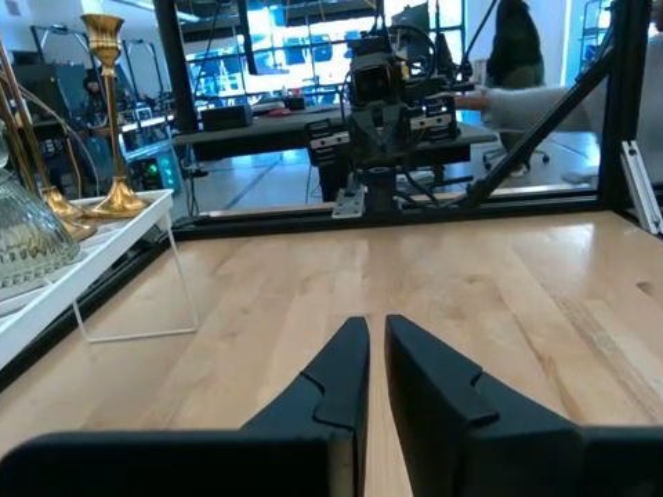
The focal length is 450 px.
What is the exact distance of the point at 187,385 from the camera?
1.298 feet

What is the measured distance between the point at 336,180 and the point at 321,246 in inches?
15.82

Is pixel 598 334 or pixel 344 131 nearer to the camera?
pixel 598 334

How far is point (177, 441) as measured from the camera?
0.115 feet

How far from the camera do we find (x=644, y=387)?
332mm

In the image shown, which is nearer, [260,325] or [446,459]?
[446,459]

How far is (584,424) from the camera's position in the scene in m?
0.306

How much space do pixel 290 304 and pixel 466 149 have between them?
75.1 cm

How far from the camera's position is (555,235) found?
63.0cm

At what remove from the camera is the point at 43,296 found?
8.74 inches

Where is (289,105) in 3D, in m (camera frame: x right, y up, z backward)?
(-0.135, 0.458, -1.436)

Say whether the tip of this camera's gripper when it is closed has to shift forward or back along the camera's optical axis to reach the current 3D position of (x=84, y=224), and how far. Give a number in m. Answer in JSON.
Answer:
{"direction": "forward", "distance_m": 0.240}

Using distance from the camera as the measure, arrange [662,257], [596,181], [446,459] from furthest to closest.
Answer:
[596,181], [662,257], [446,459]

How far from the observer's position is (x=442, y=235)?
67.6 centimetres

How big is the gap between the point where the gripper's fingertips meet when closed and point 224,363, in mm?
343

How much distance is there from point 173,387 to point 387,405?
191 mm

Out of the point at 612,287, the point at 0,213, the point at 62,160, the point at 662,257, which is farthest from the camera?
the point at 62,160

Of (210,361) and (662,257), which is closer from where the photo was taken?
(210,361)

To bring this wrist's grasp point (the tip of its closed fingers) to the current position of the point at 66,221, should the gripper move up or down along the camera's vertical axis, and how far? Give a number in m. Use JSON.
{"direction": "up", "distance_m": 0.043}

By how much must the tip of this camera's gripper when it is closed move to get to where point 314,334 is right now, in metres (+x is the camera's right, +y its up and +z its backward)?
(-0.027, -0.067, -0.343)

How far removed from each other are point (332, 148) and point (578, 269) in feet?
1.077

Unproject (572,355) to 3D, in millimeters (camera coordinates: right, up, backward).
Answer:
(204, -91, -376)

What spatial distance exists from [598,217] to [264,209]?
567mm

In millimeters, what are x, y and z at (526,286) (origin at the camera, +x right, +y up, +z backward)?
(219, -43, -500)

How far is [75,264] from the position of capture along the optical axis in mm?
286

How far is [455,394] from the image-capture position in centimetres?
6.6

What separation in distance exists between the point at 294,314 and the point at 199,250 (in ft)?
0.967
